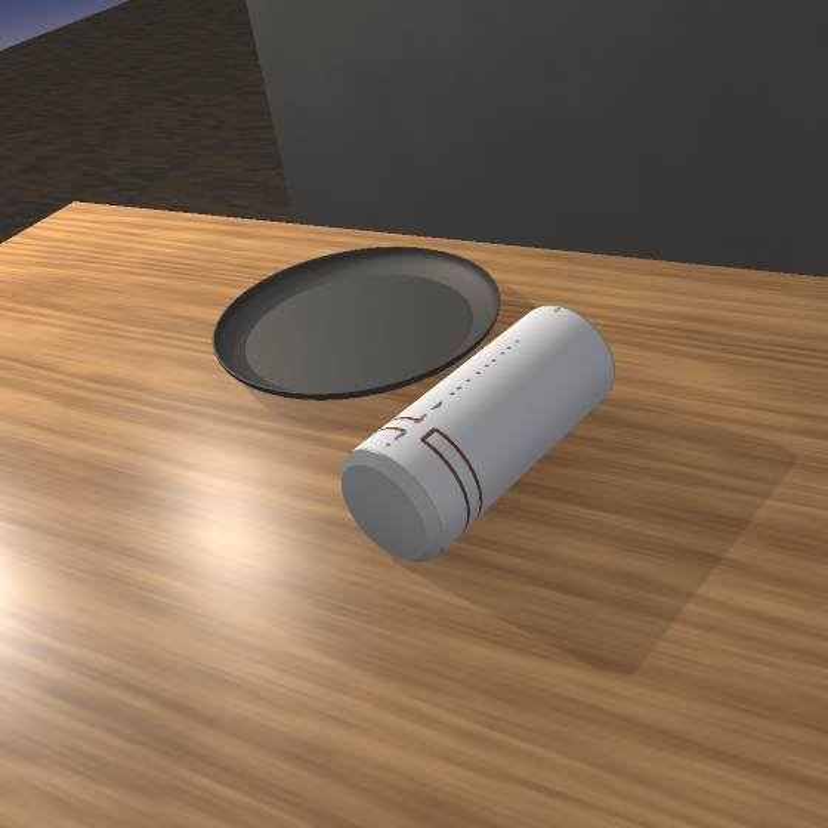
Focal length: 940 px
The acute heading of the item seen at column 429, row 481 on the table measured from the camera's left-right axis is 50°.
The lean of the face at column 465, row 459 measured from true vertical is 38°.
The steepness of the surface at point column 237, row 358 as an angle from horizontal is 22°.
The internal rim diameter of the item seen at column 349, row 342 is 16 centimeters.
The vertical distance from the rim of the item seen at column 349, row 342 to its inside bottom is 1 centimeter.
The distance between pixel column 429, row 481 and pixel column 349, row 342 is 19 centimeters.
